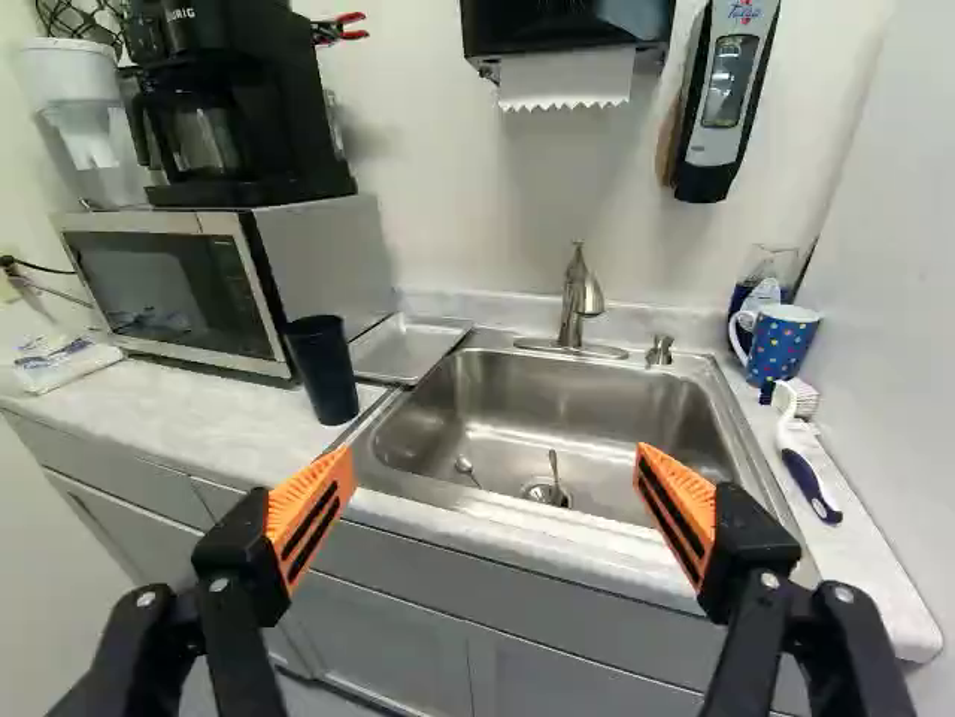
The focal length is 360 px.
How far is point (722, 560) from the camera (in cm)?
11.3
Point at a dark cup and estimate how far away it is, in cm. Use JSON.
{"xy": [317, 336], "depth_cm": 51.4}
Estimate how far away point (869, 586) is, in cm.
34.9
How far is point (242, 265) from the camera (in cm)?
57.8
